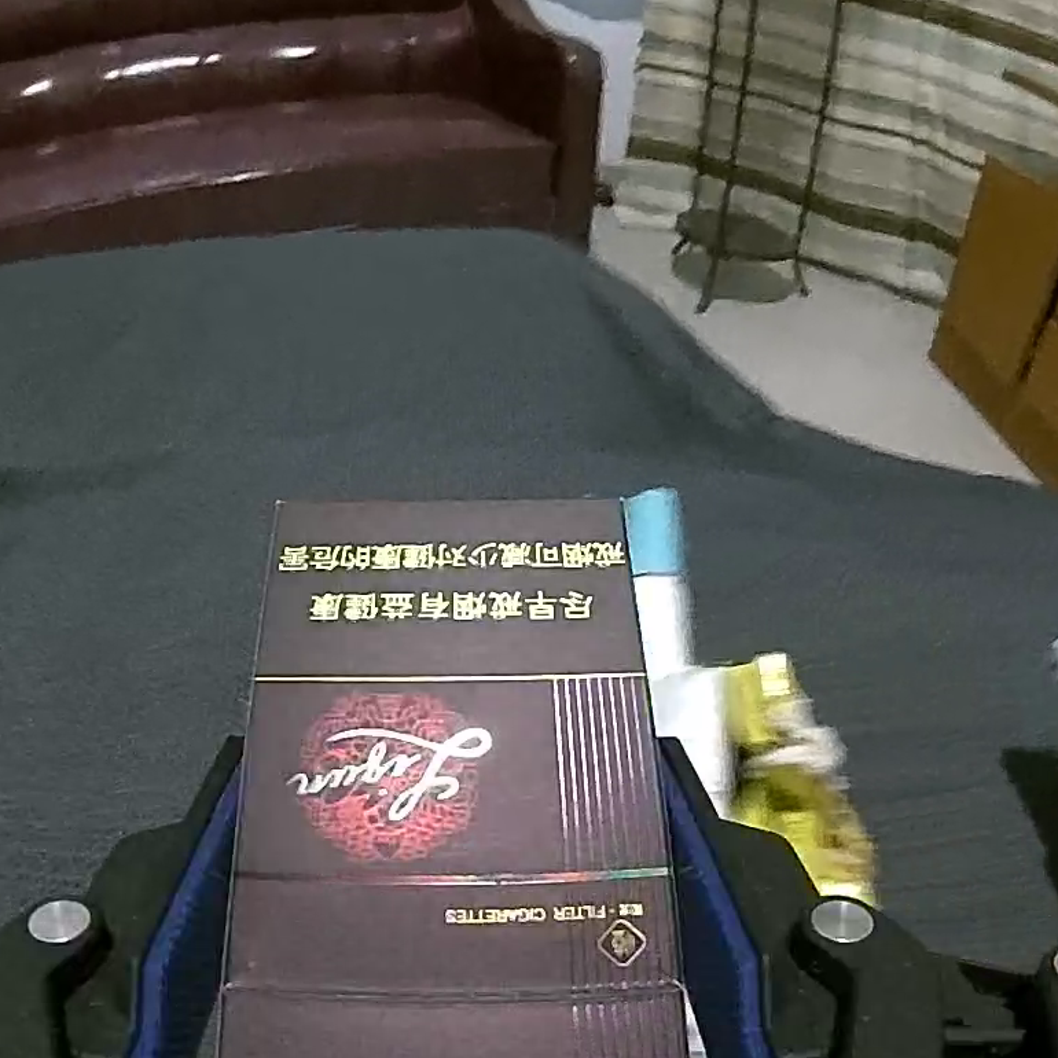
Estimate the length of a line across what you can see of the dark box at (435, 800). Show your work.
True size: about 5.3 cm
Edge pixels: (242, 802), (661, 798)
Size in the image = sqrt((661 - 242)^2 + (802 - 798)^2) = 419 px
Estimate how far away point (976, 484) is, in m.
0.287
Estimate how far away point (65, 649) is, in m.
0.210
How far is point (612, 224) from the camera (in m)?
2.067
